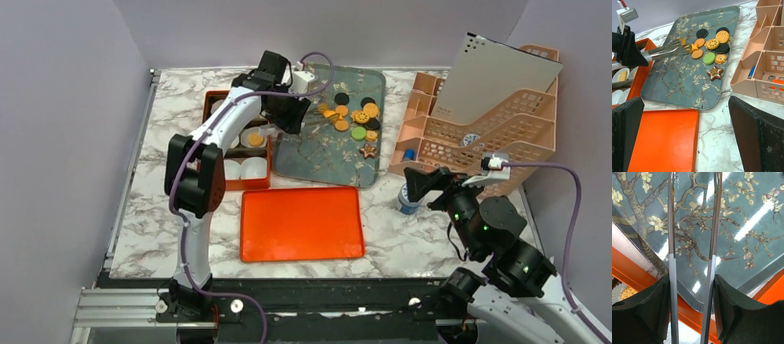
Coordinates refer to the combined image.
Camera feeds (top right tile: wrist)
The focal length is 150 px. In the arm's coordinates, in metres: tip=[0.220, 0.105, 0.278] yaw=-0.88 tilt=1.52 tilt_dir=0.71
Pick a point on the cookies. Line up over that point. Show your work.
Cookies: at (712, 44)
Going straight down, the gripper lands at: (736, 151)
Offset right in the image ≈ -0.011 m
Offset up in the image ≈ 0.332 m
Image right, in the arm's axes = (cos(yaw), sin(yaw)) = (cos(-0.88), sin(-0.88)) = (0.637, -0.771)
Image up, in the arm's axes = (-sin(yaw), cos(yaw)) = (0.771, 0.637)
Move = offset right × image right + offset up × image up = -0.011 × (0.637, -0.771) + 0.332 × (0.771, 0.637) = (0.249, 0.220) m
Target = tip + move = (0.220, 0.105) + (0.249, 0.220) = (0.469, 0.325) m
Distance to move = √(0.249² + 0.220²) = 0.332 m
Lined up to begin with (within 0.02 m)? 0.332 ≥ 0.02, so no
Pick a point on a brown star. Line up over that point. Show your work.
Brown star: at (715, 72)
Going straight down, the gripper lands at: (736, 151)
Offset right in the image ≈ -0.018 m
Offset up in the image ≈ 0.220 m
Image right, in the arm's axes = (cos(yaw), sin(yaw)) = (cos(-0.88), sin(-0.88)) = (0.637, -0.771)
Image up, in the arm's axes = (-sin(yaw), cos(yaw)) = (0.771, 0.637)
Move = offset right × image right + offset up × image up = -0.018 × (0.637, -0.771) + 0.220 × (0.771, 0.637) = (0.158, 0.154) m
Target = tip + move = (0.220, 0.105) + (0.158, 0.154) = (0.378, 0.259) m
Distance to move = √(0.158² + 0.154²) = 0.221 m
Lined up to begin with (within 0.02 m)? 0.221 ≥ 0.02, so no
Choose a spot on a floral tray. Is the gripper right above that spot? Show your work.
Floral tray: at (681, 83)
Going straight down, the gripper lands at: (736, 151)
Offset right in the image ≈ -0.142 m
Offset up in the image ≈ 0.227 m
Image right, in the arm's axes = (cos(yaw), sin(yaw)) = (cos(-0.88), sin(-0.88)) = (0.637, -0.771)
Image up, in the arm's axes = (-sin(yaw), cos(yaw)) = (0.771, 0.637)
Move = offset right × image right + offset up × image up = -0.142 × (0.637, -0.771) + 0.227 × (0.771, 0.637) = (0.085, 0.254) m
Target = tip + move = (0.220, 0.105) + (0.085, 0.254) = (0.305, 0.359) m
Distance to move = √(0.085² + 0.254²) = 0.268 m
Lined up (within 0.02 m)? 0.268 ≥ 0.02, so no
